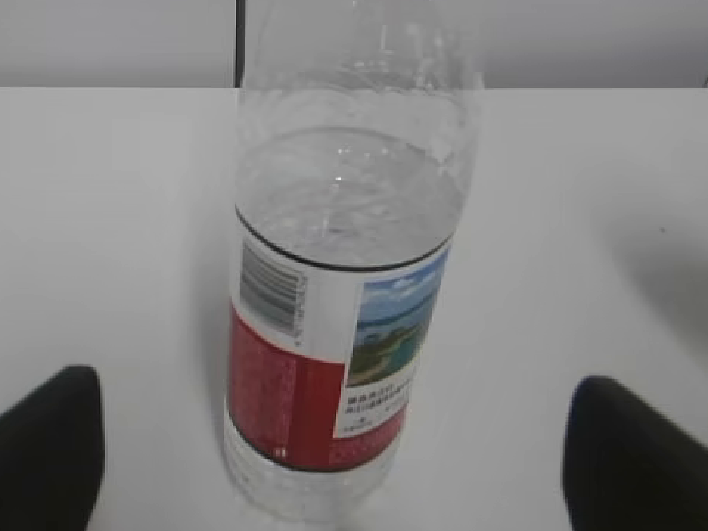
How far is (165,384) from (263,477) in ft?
0.21

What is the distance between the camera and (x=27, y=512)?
0.306ft

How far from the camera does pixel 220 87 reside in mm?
519

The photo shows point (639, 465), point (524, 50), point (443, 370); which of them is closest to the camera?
point (639, 465)

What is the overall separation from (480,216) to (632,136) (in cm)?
18.6

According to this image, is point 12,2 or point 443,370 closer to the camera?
point 443,370

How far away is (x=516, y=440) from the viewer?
30.4cm

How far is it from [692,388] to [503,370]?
0.10 metres

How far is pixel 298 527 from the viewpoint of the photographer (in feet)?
0.84

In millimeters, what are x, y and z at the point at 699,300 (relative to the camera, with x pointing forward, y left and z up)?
(403, -187, -18)

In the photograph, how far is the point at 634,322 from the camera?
38.2 centimetres

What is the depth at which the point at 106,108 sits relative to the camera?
17.27 inches

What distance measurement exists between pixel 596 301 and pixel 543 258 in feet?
0.12

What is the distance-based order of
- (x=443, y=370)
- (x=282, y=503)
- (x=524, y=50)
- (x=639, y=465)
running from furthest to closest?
(x=524, y=50) → (x=443, y=370) → (x=282, y=503) → (x=639, y=465)

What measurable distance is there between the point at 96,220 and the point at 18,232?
0.116 ft

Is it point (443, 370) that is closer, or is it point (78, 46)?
point (443, 370)

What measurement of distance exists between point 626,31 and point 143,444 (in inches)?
20.75

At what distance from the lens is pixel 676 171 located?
0.50m

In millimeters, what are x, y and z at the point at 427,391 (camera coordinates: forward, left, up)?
(313, -31, -53)

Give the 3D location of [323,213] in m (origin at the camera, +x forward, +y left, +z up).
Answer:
(0.179, 0.008, 0.013)

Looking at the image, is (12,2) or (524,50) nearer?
(12,2)

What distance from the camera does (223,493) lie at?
259 millimetres

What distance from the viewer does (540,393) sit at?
1.075ft
